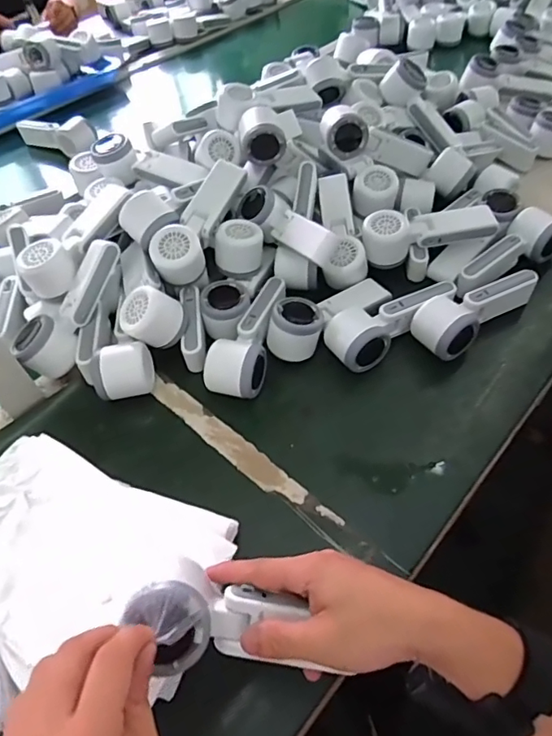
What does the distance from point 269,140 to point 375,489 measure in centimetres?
45.1

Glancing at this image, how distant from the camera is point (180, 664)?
33.8cm

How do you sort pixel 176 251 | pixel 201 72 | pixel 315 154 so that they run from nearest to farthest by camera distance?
pixel 176 251 < pixel 315 154 < pixel 201 72

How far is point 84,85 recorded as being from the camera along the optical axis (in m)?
1.06

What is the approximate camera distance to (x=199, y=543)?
42.8cm

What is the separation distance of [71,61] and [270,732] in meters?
1.22

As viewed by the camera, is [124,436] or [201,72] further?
[201,72]

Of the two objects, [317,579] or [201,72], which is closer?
[317,579]

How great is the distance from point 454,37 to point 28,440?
3.773ft

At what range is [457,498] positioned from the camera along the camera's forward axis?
479 mm

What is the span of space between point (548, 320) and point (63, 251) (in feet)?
1.91

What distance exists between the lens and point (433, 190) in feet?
2.25

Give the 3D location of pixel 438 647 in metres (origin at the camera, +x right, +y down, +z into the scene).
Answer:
(0.101, 0.172, 0.322)

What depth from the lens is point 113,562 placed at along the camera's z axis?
1.386 ft

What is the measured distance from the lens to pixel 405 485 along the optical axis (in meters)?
0.49

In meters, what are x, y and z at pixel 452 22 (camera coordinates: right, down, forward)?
(0.378, -0.741, 1.048)

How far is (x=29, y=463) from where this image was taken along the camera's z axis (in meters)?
0.47

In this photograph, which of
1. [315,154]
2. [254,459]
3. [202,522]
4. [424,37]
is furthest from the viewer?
[424,37]

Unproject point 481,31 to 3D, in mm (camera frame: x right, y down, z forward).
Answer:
(445, -729, 1058)

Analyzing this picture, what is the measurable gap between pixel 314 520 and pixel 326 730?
0.22 m

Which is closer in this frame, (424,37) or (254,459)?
(254,459)

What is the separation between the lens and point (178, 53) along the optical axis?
4.054ft

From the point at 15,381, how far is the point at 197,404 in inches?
7.50
